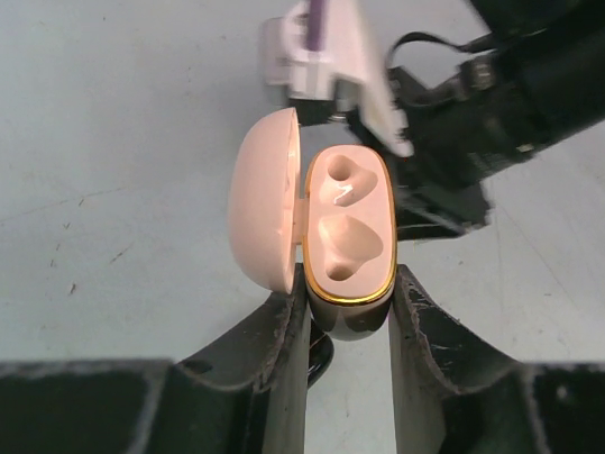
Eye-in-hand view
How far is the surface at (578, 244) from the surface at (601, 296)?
51 mm.
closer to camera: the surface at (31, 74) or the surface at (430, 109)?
The surface at (430, 109).
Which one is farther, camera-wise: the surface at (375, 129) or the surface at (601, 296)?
The surface at (601, 296).
